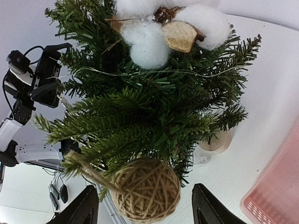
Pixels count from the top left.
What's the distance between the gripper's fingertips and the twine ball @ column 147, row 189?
About 0.4 cm.
